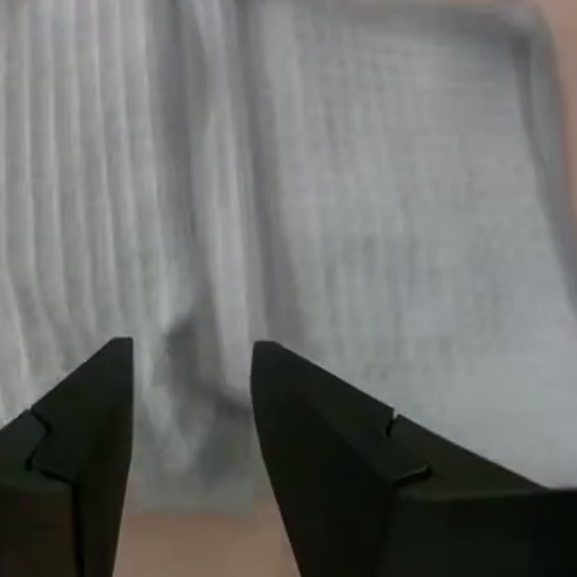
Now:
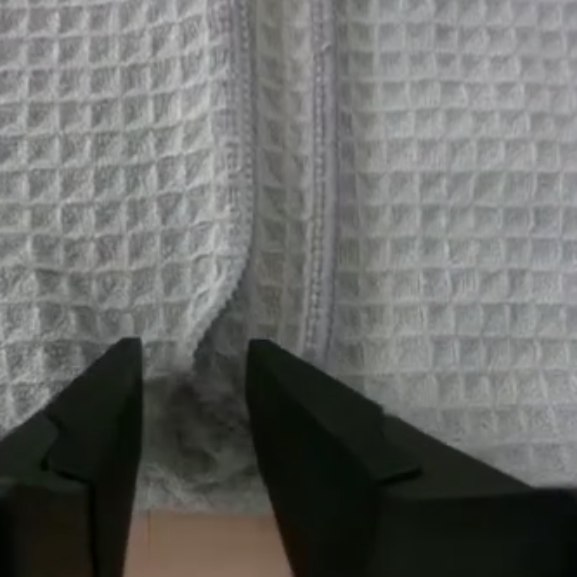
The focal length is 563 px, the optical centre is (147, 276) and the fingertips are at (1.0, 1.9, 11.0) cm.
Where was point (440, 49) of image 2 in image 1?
[329, 137]
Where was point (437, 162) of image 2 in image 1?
[333, 227]
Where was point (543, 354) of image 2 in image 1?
[424, 376]
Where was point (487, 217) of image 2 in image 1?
[374, 271]
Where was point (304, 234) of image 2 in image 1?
[238, 276]
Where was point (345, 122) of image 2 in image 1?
[261, 193]
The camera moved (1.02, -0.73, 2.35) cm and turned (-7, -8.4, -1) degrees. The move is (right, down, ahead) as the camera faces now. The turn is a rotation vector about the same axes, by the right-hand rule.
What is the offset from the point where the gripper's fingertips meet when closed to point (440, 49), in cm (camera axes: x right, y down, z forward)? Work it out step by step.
Match in image 1: (329, 137)
Lens distortion: small
Without the rotation = (329, 137) rotated by (7, 8.4, 1) degrees = (439, 54)
Shift in y = 54 - 49 = 5 px, too small to triangulate
Depth by eye ~ 13.2 cm
Right of the camera ~ 7.0 cm
Down from the camera ~ -5.4 cm
From the fingertips = (right, down, depth) - fingertips = (7.0, -5.4, 13.2) - (1.0, 1.9, 11.0) = (6.0, -7.3, 2.2) cm
Between the fingers? no
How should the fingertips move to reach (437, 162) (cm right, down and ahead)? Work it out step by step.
Match in image 1: (333, 227)
Lens distortion: small, but the parallax is too slight for a reliable depth
Depth by eye ~ 12.6 cm
Right of the camera = (x - centre x) * depth / focal length = (437 - 147) * 12.6 / 563 = 6.5 cm
Down from the camera = (y - centre y) * depth / focal length = (162 - 276) * 12.6 / 563 = -2.6 cm
From the fingertips = (right, down, depth) - fingertips = (6.5, -2.6, 12.6) - (1.0, 1.9, 11.0) = (5.5, -4.5, 1.6) cm
Between the fingers? no
